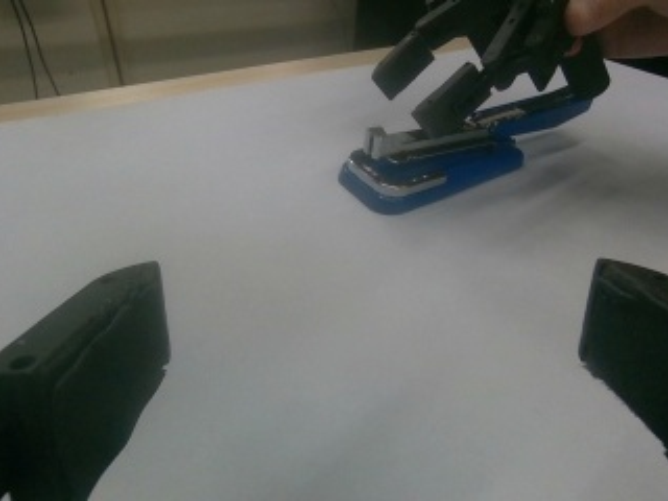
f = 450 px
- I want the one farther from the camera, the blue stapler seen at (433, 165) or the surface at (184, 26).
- the surface at (184, 26)
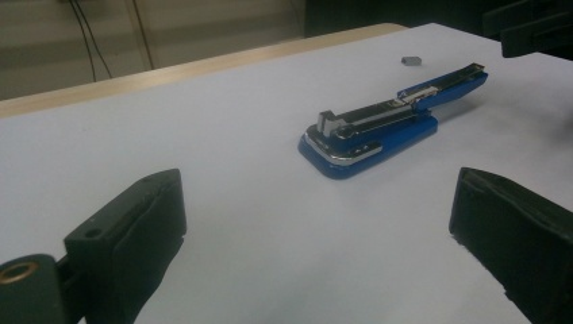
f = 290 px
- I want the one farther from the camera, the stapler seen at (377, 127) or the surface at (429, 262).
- the stapler seen at (377, 127)
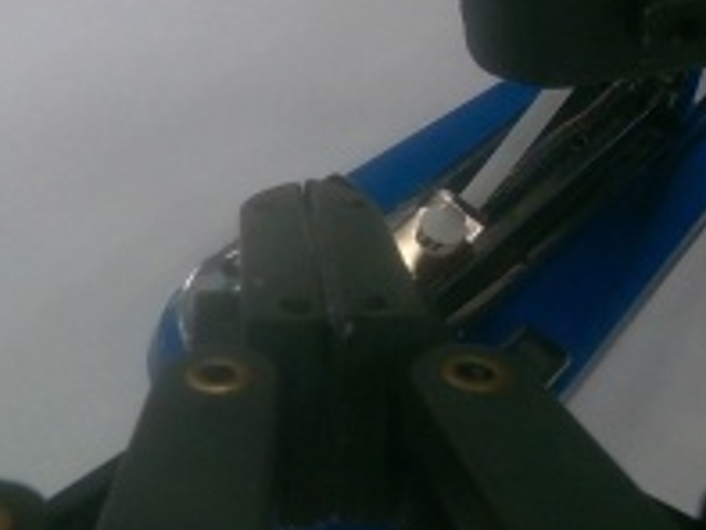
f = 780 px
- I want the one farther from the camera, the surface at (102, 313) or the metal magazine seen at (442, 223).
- the surface at (102, 313)
